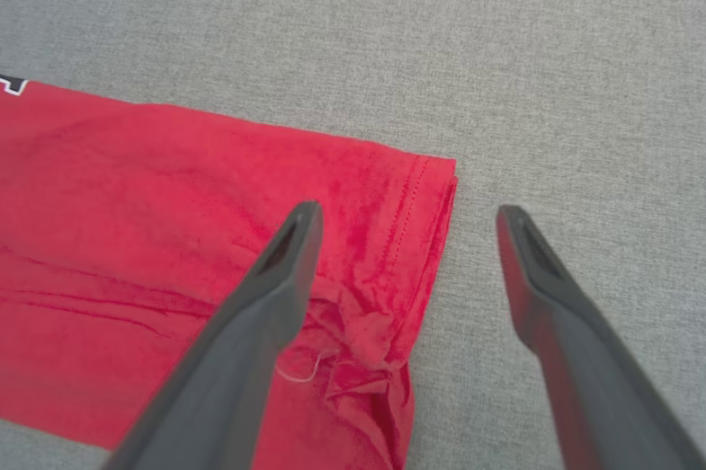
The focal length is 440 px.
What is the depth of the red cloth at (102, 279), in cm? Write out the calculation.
Physical span ≈ 14.3 cm
Edge pixels: (69, 437), (140, 105)
Span in pixels = √((140 - 69)² + (437 - 105)²) = 340 px
Distance from the camera = focal length · physical span / span in pixels = 440 · 14.3 / 340 = 18.5 cm
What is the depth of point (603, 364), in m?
0.066
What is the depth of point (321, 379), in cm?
16.9
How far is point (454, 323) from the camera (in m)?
0.180
